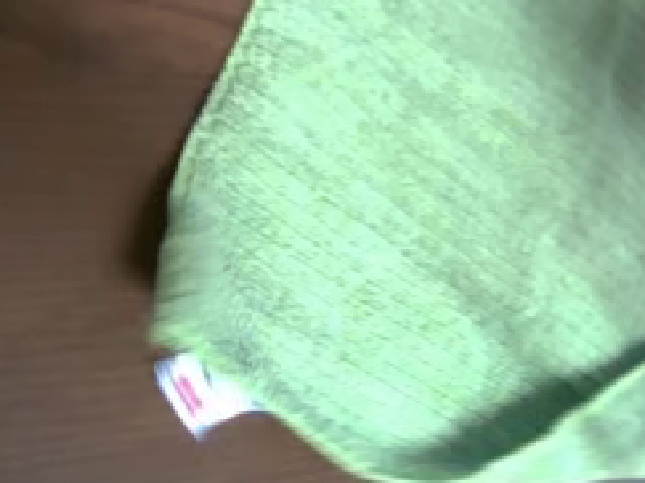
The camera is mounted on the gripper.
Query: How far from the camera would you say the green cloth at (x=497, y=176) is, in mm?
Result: approx. 337 mm
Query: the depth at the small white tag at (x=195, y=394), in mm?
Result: approx. 252 mm
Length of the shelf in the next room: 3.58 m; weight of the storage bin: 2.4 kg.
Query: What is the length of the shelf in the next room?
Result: 3.58 m
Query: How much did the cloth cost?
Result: Can't tell from the photo
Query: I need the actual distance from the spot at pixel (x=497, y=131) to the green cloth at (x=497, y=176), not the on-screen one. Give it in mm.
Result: approx. 18 mm
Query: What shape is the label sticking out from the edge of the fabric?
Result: Roughly rectangular
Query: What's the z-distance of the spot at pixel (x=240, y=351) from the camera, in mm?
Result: approx. 260 mm
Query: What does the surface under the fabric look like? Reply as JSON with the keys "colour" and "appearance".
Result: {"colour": "brown", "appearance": "wood-like"}
